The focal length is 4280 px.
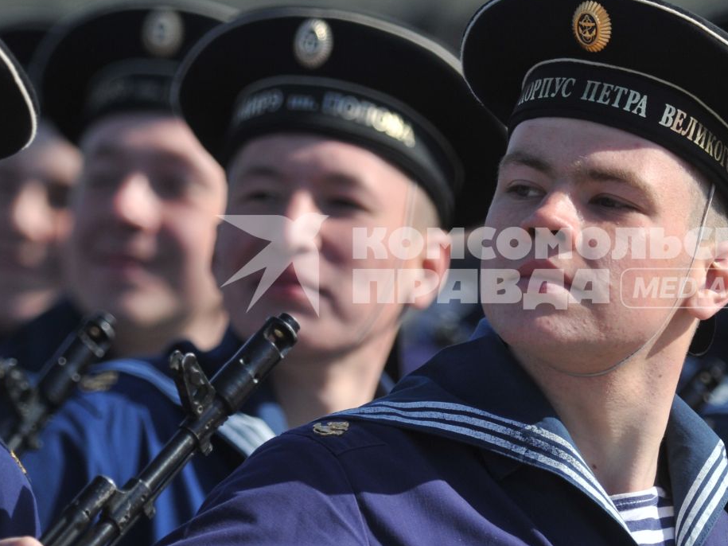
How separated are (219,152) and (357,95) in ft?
2.53

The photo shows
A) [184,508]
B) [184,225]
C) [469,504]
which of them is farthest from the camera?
[184,225]

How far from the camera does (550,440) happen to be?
7.94 meters

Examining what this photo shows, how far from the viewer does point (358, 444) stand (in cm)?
783

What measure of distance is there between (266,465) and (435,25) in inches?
927

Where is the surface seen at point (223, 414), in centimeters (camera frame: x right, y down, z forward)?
(-26, 26, 802)

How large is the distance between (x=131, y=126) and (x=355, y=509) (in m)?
7.15

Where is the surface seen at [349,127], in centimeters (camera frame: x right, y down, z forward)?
(-4, -40, 1191)

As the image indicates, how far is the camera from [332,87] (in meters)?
12.0

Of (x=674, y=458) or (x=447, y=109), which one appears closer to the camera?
(x=674, y=458)

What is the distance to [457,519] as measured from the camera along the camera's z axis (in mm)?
7710

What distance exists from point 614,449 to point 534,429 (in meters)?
0.48

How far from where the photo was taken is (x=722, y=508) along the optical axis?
329 inches

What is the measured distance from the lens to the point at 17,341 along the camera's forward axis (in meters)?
15.8

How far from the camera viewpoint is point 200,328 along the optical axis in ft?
48.8

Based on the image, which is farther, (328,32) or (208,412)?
(328,32)

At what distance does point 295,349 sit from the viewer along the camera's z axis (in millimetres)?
11733

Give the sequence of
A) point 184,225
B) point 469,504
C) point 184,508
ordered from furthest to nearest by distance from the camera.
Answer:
point 184,225
point 184,508
point 469,504

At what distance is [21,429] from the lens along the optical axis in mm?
11455

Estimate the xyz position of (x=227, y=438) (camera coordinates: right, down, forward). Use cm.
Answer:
(-36, 44, 1136)

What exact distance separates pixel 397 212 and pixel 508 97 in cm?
276

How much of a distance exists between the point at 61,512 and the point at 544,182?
2998 millimetres
